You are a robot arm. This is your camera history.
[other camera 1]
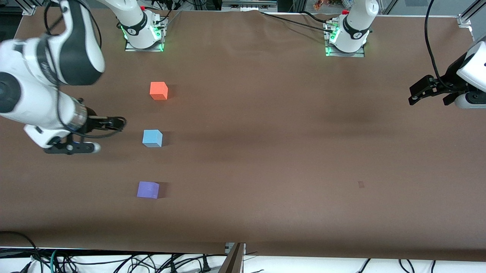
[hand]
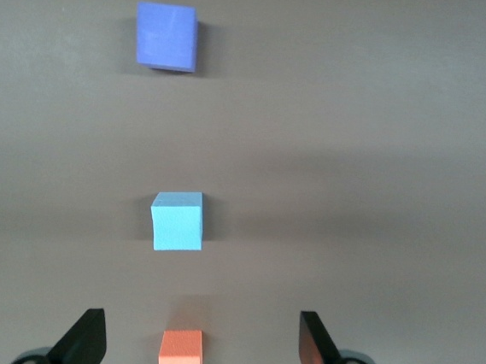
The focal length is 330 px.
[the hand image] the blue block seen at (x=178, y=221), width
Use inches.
Around 2.3 inches.
